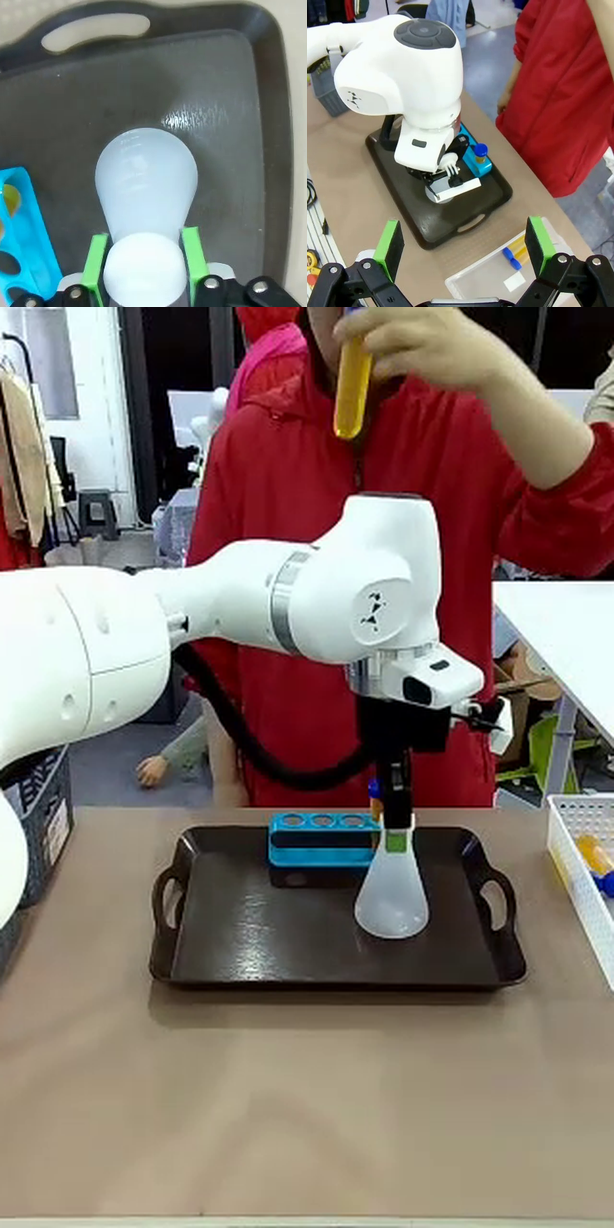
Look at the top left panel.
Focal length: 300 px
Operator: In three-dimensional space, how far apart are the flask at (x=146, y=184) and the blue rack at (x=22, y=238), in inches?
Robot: 4.7in
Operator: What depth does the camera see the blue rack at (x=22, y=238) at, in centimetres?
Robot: 21.8cm
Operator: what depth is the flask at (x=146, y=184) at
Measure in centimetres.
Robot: 17.7cm
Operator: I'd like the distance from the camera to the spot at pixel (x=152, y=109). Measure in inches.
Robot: 9.7in
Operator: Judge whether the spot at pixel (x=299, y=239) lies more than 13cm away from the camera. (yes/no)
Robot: yes
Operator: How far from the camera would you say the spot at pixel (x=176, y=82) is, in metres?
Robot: 0.242m
